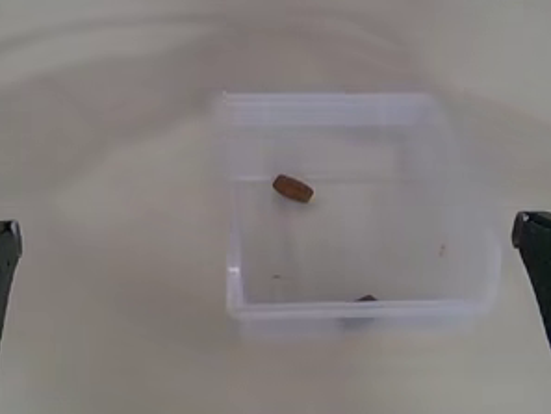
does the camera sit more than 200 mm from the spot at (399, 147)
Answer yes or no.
Yes.
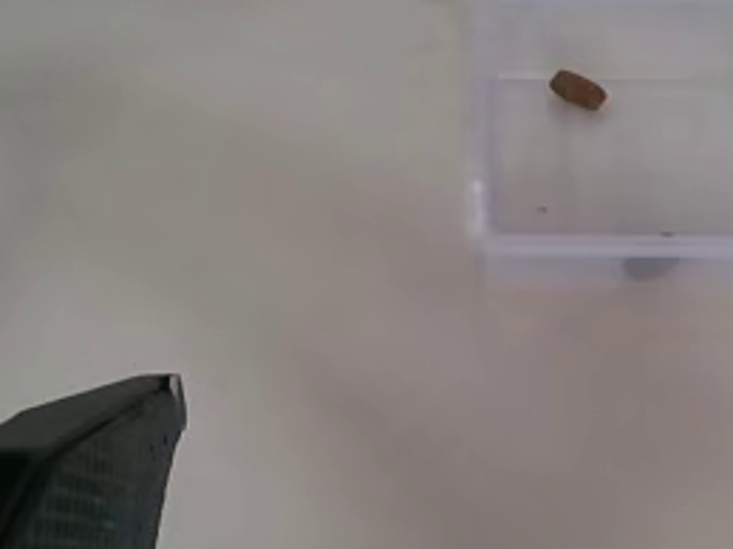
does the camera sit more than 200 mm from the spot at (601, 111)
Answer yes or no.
Yes.
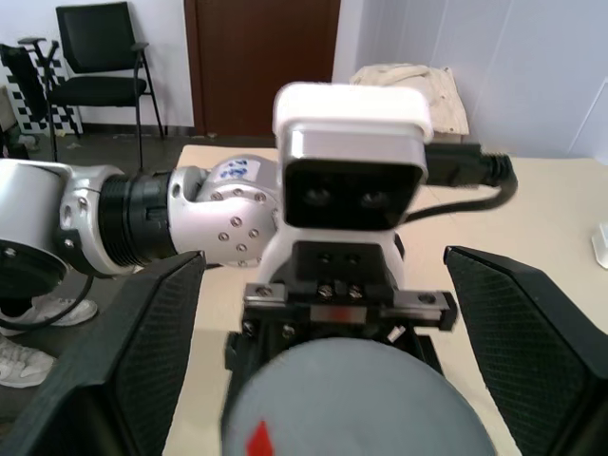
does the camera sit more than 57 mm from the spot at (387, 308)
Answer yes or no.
Yes.
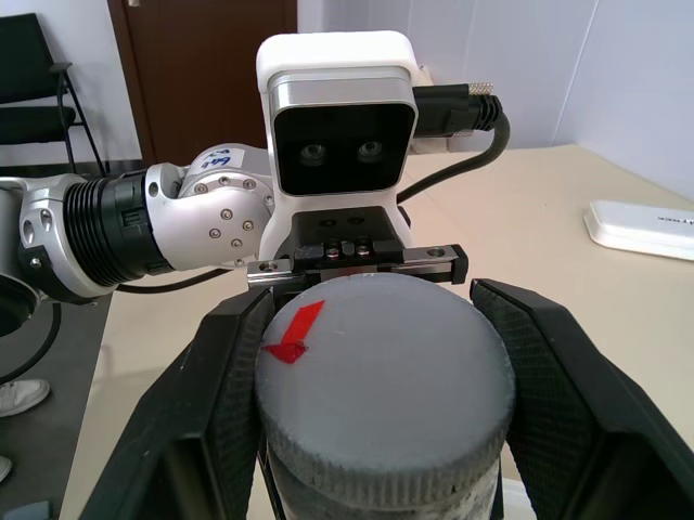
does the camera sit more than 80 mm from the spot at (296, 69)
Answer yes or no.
Yes.
